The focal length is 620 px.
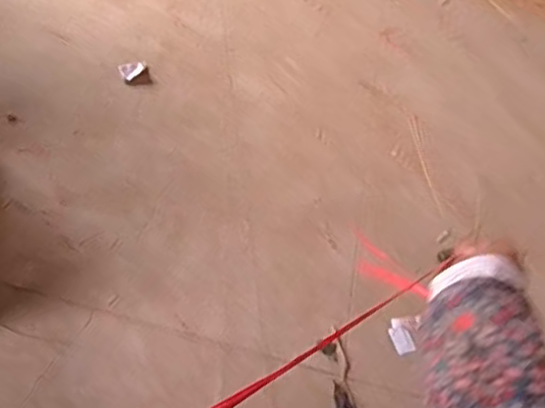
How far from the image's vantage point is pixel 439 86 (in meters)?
2.120

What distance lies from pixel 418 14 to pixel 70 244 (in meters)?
1.489

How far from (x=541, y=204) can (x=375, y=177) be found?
0.482 m

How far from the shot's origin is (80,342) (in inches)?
60.36

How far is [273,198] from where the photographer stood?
181.4 cm

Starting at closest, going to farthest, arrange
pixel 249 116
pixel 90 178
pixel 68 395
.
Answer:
pixel 68 395 → pixel 90 178 → pixel 249 116

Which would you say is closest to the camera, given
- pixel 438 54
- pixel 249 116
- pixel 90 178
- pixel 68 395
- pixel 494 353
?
pixel 494 353

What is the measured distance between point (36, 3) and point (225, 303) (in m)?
1.276

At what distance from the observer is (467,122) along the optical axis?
2067mm

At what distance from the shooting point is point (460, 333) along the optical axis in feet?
1.758

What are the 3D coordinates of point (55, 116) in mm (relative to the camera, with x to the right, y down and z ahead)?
(-681, -276, 1852)

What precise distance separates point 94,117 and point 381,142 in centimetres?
90.1

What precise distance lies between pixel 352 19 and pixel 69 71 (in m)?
1.011

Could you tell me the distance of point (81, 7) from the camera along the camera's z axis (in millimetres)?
2085

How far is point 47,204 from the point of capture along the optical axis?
1.692 m

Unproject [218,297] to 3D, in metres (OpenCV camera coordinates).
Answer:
(-0.145, 0.247, 1.633)

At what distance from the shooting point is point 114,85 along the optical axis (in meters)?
1.946

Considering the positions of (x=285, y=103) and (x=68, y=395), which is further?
(x=285, y=103)

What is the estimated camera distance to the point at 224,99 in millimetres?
1994

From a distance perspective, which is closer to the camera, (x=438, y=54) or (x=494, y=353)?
(x=494, y=353)

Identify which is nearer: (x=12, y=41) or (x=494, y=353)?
(x=494, y=353)

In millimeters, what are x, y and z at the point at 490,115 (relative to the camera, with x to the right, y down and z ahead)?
(689, -288, 2095)

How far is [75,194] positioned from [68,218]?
0.079 metres
